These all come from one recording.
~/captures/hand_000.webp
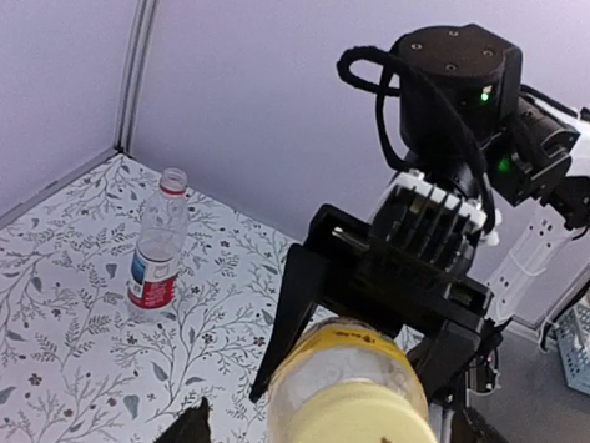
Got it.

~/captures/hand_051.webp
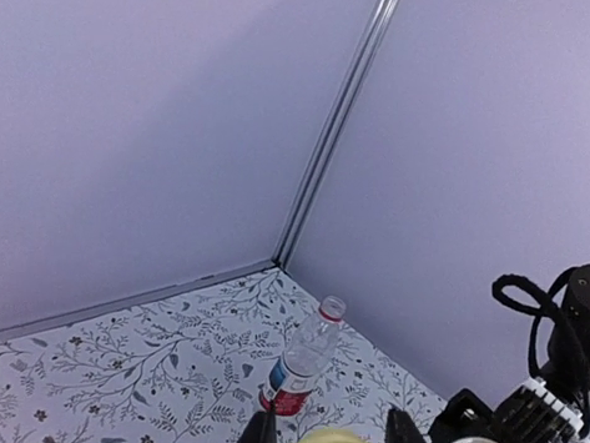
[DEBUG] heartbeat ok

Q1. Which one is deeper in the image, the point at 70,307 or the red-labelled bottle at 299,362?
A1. point at 70,307

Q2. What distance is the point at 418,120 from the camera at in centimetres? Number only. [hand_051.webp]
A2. 78.3

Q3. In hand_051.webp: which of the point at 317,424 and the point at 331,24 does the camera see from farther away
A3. point at 331,24

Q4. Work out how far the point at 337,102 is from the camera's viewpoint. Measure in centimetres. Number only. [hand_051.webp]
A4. 86.5

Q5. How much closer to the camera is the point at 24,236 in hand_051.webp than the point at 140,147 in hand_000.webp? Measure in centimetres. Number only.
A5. 40.5

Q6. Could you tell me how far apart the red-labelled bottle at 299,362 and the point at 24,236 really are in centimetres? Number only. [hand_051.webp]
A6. 40.3

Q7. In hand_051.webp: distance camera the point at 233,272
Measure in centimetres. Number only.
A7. 89.2

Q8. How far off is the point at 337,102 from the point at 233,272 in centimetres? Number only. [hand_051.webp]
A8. 41.9

